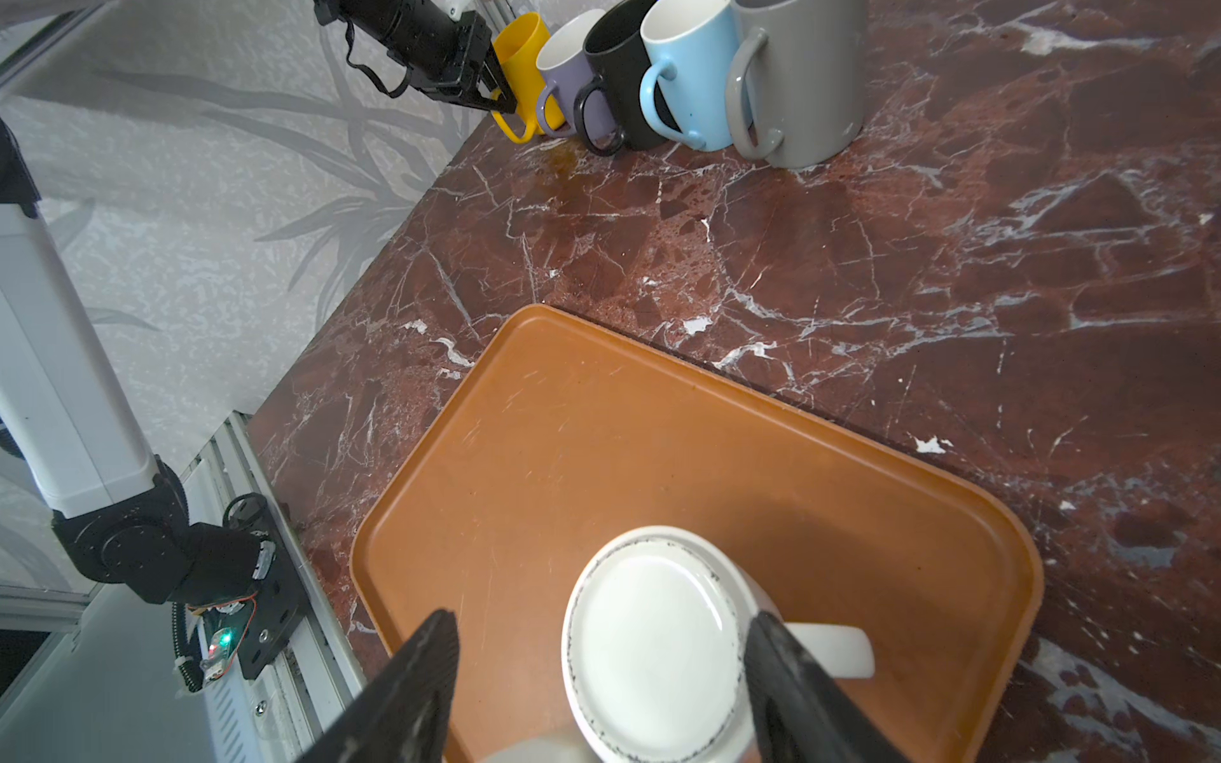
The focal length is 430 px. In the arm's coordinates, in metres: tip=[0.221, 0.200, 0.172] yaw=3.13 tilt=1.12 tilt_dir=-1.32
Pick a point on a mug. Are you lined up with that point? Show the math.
Mug: pixel (799, 59)
Spot straight below the gripper: (692, 652)
Gap right in the picture: about 0.113 m
Gap up in the picture: about 0.306 m
Picture right, in the arm's axes = (cos(yaw), sin(yaw)) = (cos(3.13), sin(3.13)) = (-1.000, 0.012)
Picture up, in the arm's axes = (-sin(yaw), cos(yaw)) = (-0.012, -1.000)
Move = gap right * picture right + gap up * picture up = 0.113 * (-1.000, 0.012) + 0.306 * (-0.012, -1.000) = (-0.117, -0.305) m
Target = tip + move = (0.221, 0.200) + (-0.117, -0.305) = (0.104, -0.105) m
Distance to move = sqrt((-0.117)^2 + (-0.305)^2) = 0.327 m
Lined up (within 0.02 m)? 0.327 >= 0.02, so no
